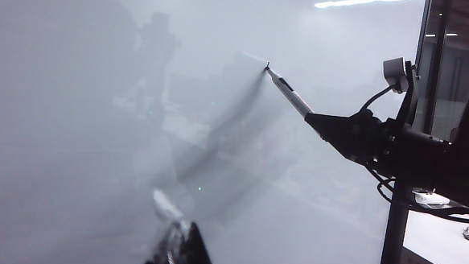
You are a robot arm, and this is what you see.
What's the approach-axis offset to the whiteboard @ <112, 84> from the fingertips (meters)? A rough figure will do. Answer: 0.32 m.
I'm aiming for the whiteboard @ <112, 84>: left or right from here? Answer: Left.
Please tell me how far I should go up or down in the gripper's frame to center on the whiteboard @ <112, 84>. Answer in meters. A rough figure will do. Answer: Down by 0.13 m.
